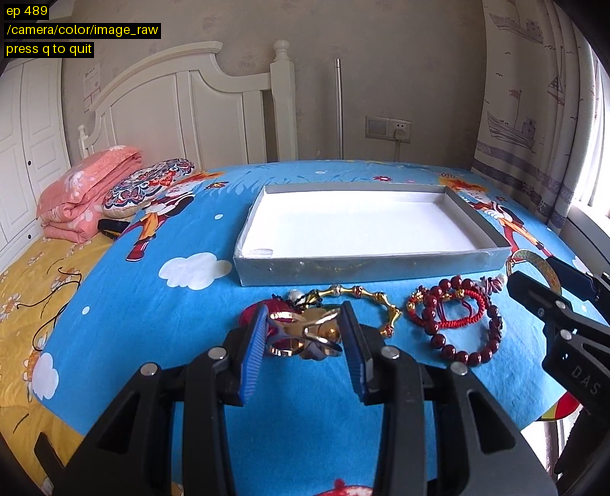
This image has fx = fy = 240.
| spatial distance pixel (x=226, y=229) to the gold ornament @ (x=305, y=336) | 0.220 metres |
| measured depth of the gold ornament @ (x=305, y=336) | 0.114 metres |
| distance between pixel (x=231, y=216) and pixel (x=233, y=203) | 0.044 metres |
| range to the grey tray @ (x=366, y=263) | 0.191 metres |
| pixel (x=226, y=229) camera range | 0.295 metres |
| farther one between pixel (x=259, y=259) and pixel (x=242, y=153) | Pixel (x=242, y=153) |
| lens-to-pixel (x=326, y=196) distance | 0.327 metres |
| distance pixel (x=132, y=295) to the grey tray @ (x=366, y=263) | 0.237 metres |
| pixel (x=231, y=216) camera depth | 0.325 metres |
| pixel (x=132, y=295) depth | 0.198 metres |
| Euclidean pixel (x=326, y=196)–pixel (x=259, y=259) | 0.175 metres |
